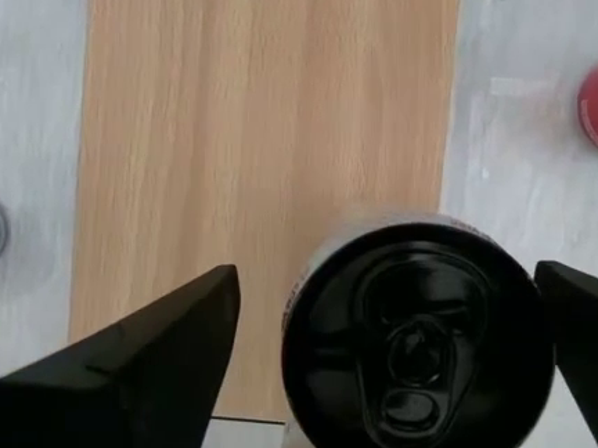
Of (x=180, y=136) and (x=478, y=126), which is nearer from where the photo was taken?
(x=180, y=136)

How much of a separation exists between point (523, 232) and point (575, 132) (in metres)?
0.073

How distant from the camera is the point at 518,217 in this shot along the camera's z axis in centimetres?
27.8

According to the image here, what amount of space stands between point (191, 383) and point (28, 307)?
277mm

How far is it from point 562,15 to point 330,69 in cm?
16.2

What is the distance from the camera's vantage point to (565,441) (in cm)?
28.6

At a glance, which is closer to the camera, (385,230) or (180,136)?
(385,230)

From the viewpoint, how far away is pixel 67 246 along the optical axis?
0.999ft

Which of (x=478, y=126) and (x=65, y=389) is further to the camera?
(x=478, y=126)

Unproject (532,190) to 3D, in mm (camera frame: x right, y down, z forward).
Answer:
(151, -22, 276)

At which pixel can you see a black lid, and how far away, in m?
[417, 339], 0.088 m

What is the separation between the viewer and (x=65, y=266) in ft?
1.003

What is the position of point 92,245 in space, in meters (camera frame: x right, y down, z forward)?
(-0.111, 0.011, 0.255)

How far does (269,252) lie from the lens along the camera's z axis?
247 mm

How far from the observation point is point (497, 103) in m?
0.273

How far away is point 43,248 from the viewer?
1.004 feet

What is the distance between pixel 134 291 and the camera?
25.5cm

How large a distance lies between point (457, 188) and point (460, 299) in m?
0.209
